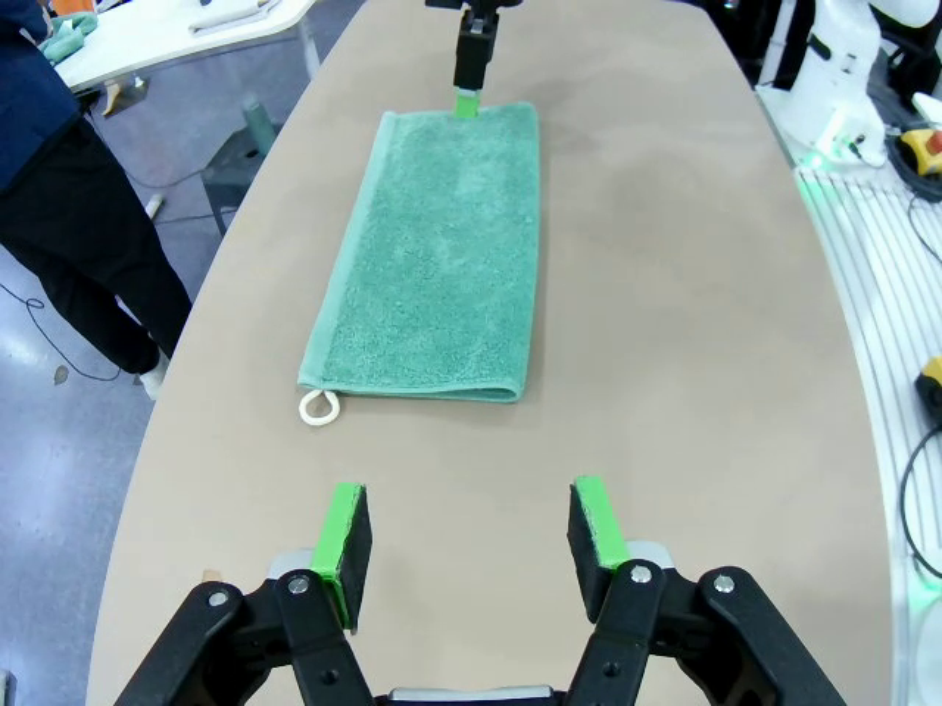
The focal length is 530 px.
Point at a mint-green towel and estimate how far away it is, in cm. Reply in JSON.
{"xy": [427, 312], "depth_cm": 42.2}
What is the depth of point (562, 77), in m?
0.59
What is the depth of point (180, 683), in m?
0.07
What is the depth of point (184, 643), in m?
0.08
